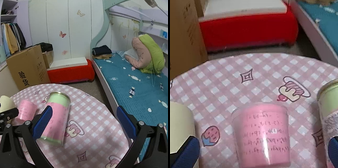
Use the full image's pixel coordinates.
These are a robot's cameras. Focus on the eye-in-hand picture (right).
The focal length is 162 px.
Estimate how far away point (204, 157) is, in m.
0.195
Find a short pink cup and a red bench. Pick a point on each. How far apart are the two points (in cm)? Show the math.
Short pink cup: at (262, 137), depth ≈ 15.6 cm
Red bench: at (248, 26), depth ≈ 115.7 cm
Offset across the image ≈ 56.3 cm
Depth offset = 115.7 − 15.6 = 100.1 cm
Straight-line distance = √(offset across the image² + depth offset²) = √(56.3² + 100.1²) = 114.8 cm
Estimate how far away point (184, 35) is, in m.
0.745
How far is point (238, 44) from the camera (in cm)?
127.3
